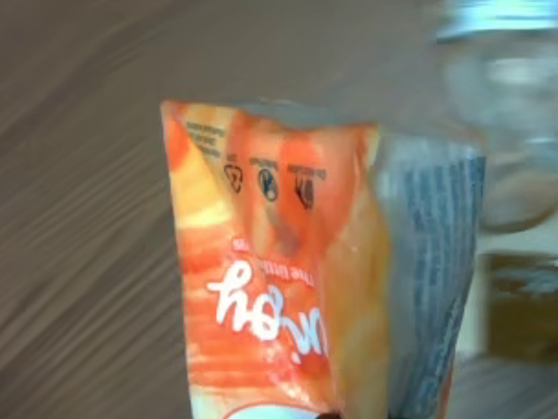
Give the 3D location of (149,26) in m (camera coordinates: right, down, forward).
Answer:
(-0.074, -0.107, 0.367)

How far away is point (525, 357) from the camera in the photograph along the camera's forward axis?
0.917ft

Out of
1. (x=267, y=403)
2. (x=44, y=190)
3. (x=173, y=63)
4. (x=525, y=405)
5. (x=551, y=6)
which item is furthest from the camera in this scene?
(x=44, y=190)

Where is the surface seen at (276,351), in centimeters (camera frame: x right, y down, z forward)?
(0.0, 2.4, 10.2)

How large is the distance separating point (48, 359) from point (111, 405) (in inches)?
2.00

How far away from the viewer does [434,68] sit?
0.30 m

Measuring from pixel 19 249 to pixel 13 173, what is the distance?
4.7 centimetres

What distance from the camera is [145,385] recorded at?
364 millimetres

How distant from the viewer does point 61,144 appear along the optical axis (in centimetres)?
38.8

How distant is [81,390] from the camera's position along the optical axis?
38.1 cm

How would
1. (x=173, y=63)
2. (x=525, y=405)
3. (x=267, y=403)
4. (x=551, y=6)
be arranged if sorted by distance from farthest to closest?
(x=173, y=63), (x=525, y=405), (x=551, y=6), (x=267, y=403)

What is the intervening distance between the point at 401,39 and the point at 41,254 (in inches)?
9.98

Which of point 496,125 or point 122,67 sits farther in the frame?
point 122,67

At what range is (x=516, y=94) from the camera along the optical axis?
0.858 ft

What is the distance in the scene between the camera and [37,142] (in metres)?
0.40

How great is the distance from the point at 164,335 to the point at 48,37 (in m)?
0.20

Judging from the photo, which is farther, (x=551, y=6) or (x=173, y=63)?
(x=173, y=63)

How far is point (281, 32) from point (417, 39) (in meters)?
0.08

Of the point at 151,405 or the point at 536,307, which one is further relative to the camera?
the point at 151,405

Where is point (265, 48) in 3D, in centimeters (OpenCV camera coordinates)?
(-0.6, -8.9, 34.0)

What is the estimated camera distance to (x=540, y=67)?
256 millimetres

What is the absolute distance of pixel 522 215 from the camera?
25.7cm

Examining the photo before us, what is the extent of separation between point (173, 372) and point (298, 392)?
273mm
